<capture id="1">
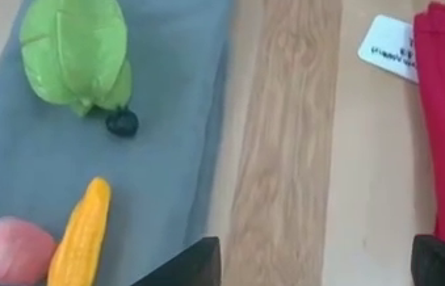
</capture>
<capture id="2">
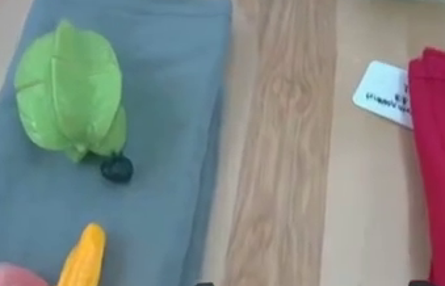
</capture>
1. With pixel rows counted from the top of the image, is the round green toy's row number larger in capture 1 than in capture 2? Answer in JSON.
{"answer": "no"}
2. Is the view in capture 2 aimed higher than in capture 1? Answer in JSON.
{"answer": "yes"}
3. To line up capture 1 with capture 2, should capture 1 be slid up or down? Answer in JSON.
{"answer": "down"}
